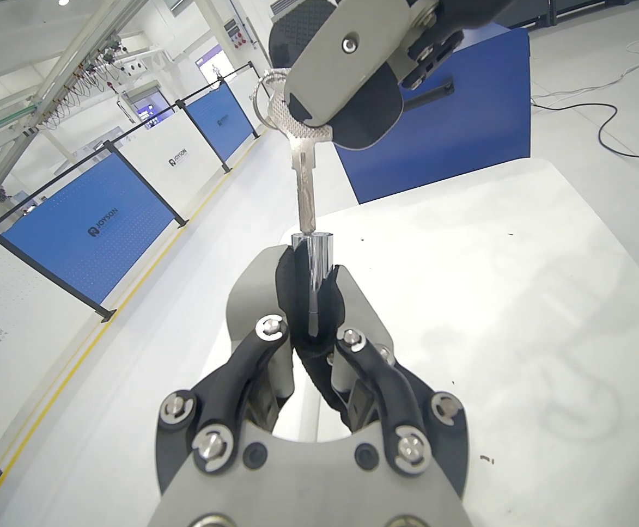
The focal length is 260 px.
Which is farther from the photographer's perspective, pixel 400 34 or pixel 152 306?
pixel 152 306

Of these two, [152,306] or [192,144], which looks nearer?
[152,306]

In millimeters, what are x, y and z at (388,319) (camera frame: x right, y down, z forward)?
(102, 83, 388)

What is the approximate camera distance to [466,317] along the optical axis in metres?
0.338

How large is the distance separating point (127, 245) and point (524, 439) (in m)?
3.424

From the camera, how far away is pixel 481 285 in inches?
14.23

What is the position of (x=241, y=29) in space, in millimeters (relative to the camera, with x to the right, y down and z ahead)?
(-1410, -4251, 4605)

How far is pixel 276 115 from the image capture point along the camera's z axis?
100mm

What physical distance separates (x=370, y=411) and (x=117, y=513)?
163.7 cm

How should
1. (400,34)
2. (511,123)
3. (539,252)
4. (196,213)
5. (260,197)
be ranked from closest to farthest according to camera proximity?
(400,34) < (539,252) < (511,123) < (260,197) < (196,213)

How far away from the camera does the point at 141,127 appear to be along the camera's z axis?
10.551 ft

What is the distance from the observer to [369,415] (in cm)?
7.5

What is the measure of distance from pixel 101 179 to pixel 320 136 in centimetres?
351.4

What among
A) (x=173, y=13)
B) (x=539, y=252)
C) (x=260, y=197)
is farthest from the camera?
(x=173, y=13)

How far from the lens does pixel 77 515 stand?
1029 mm

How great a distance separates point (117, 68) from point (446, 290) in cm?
720.5

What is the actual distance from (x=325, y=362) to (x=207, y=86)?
548.2cm

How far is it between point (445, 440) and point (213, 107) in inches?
208.49

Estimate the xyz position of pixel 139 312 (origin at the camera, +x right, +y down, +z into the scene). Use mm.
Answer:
(-1594, 430, 2223)

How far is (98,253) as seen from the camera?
2.486m

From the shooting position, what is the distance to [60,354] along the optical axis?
2.146 m

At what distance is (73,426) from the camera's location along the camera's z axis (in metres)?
1.525

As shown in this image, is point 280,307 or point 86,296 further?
point 86,296
